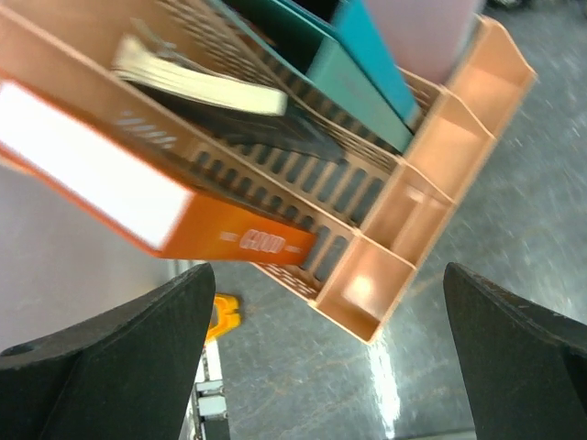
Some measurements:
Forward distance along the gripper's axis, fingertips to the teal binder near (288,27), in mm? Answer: 113 mm.
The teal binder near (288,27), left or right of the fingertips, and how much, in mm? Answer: 19 mm left.
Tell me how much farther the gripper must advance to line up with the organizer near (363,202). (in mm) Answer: 231 mm.
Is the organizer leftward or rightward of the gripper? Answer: Right.
